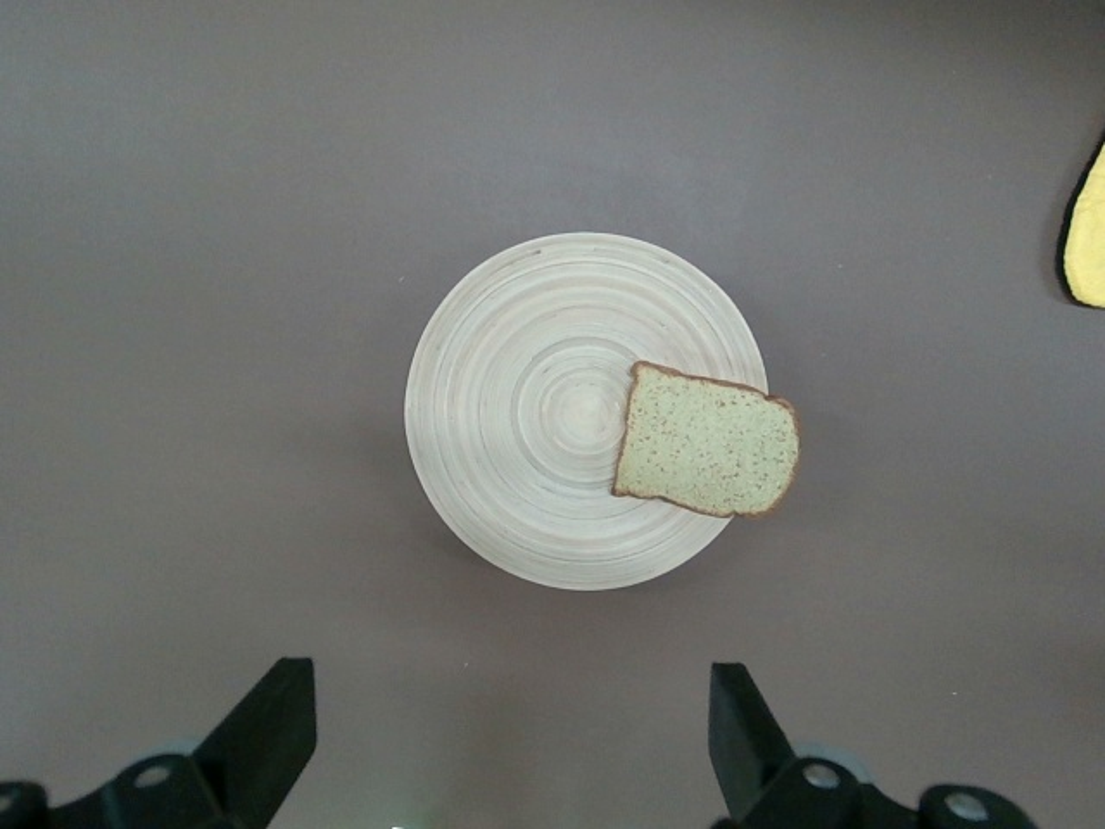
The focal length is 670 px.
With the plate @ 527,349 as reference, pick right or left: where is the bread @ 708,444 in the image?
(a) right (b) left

a

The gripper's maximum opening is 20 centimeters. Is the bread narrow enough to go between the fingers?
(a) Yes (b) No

a

